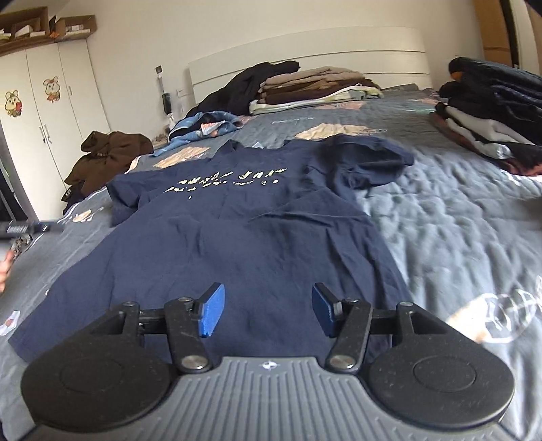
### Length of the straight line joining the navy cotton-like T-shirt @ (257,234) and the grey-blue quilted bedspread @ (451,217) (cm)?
25.6 cm.

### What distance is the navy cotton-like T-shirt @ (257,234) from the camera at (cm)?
32.1 cm.

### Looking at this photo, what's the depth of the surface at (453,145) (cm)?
45.3 cm.

